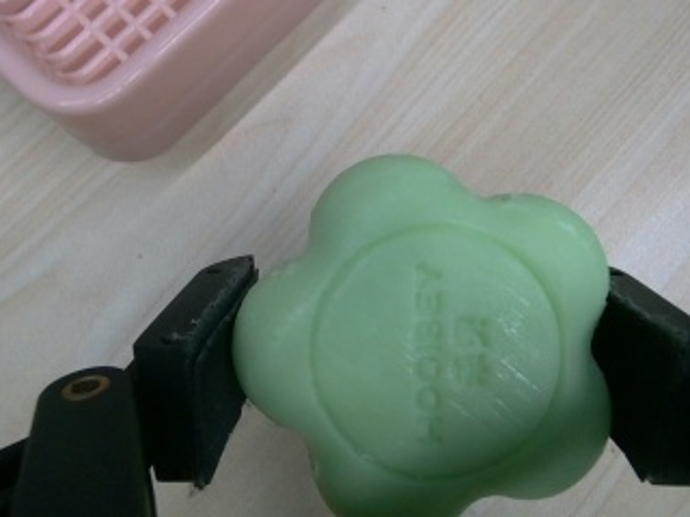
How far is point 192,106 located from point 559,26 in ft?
0.419

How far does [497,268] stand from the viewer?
0.068 metres

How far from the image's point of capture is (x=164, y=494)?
0.437ft

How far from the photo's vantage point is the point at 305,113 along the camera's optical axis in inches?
6.17

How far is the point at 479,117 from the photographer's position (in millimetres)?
156

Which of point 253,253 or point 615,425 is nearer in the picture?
point 615,425

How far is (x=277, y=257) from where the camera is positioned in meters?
0.151

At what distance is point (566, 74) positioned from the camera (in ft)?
0.516

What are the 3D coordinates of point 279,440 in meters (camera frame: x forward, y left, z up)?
(0.144, 0.020, -0.056)

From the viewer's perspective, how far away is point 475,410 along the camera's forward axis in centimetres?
6.9

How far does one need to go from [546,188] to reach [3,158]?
0.178 m

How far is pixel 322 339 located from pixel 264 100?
0.111 meters

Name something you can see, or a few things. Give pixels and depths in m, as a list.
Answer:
- dish (126, 65): 0.126 m
- green soap (423, 343): 0.068 m

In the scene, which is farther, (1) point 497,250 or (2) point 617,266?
(2) point 617,266

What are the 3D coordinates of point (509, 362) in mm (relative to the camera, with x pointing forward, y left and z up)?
(68, -24, -15)

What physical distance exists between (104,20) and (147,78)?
0.105 feet

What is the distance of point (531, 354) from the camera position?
0.068m
